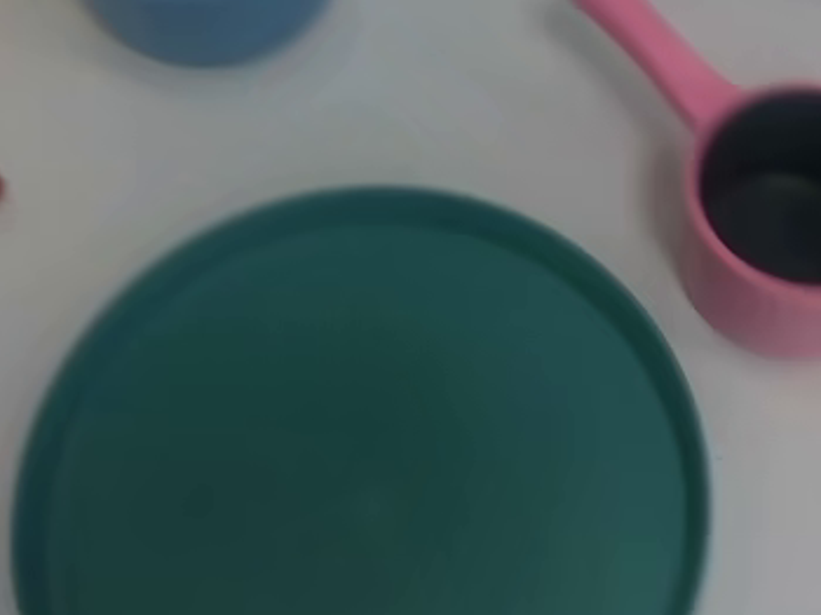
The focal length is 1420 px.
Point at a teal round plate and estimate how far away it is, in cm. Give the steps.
Position in the image: (360, 524)
Endpoints: (15, 511), (707, 511)
Apparent size = 707 - 15 = 692 px
Actual size ≈ 22.6 cm
Depth = focal length · actual size / apparent size = 1420 · 22.6 / 692 = 46.4 cm
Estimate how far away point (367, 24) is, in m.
0.591
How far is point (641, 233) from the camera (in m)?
0.550
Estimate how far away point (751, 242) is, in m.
0.521
